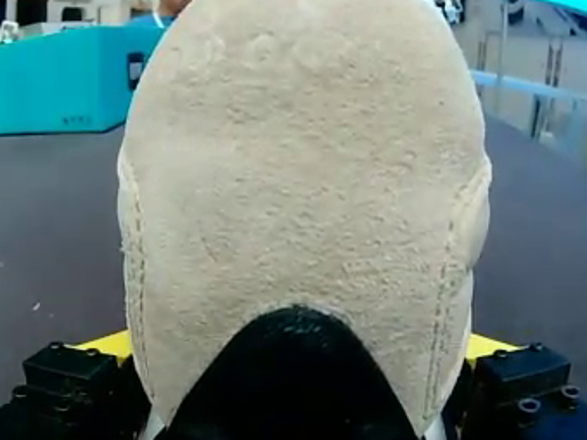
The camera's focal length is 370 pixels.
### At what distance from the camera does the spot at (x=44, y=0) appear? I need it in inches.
190.6 in

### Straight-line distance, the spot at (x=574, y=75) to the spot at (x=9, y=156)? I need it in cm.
377.2 cm

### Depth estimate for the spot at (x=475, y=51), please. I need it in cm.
432.2 cm

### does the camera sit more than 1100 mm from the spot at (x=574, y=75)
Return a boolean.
true

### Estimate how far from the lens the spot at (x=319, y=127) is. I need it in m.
0.048 m

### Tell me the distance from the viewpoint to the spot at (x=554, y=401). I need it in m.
0.055 m

